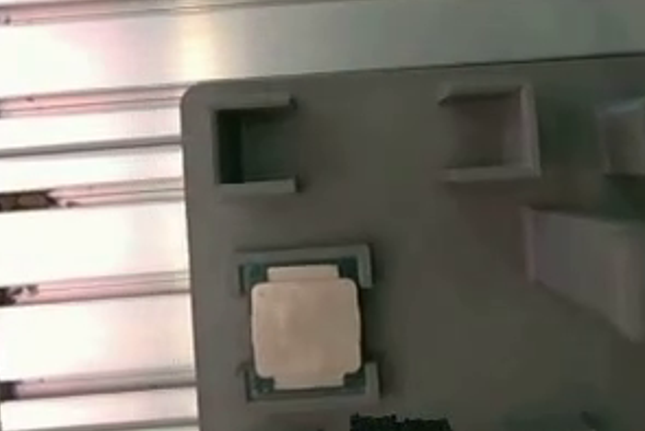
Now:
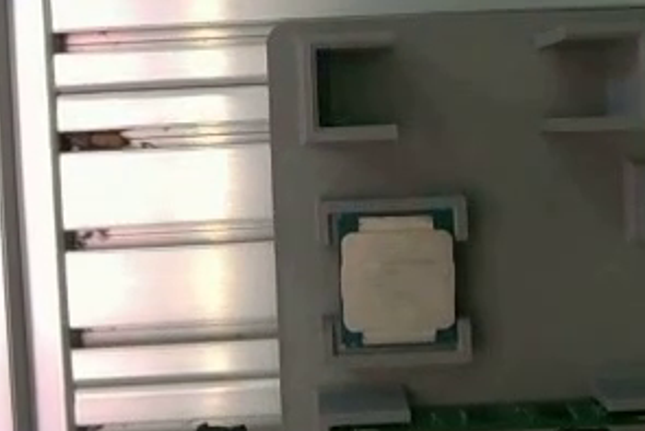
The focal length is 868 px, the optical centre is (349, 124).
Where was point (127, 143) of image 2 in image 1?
[54, 202]
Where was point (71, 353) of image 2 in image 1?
[0, 405]
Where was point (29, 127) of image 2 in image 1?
out of view
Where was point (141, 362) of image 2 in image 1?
[67, 412]
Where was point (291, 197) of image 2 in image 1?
[206, 250]
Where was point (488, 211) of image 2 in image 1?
[391, 258]
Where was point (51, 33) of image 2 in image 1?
out of view
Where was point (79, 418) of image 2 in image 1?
out of view
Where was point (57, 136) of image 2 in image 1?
out of view
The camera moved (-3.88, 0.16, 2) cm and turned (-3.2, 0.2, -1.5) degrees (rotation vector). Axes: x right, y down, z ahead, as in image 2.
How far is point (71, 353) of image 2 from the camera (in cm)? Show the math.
Same point in image 1: (0, 405)
Lens distortion: small
Without the rotation = (0, 405) rotated by (3.2, -0.2, 1.5) degrees = (-4, 344)
Shift in x = -4 - 71 = -75 px
Pixels from centre = -4 - 349 = -353 px
Depth = (focal length · move right - pixels from centre · move ahead) / shift = (868 · (-3.88) - (-353) · 2) / (-75) = (-3367.84 - (-706)) / (-75) = -2661.84 / (-75) = 35.5 cm
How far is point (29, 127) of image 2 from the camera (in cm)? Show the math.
Same point in image 1: out of view, so can't triangulate
Depth by eye ≈ 34.6 cm
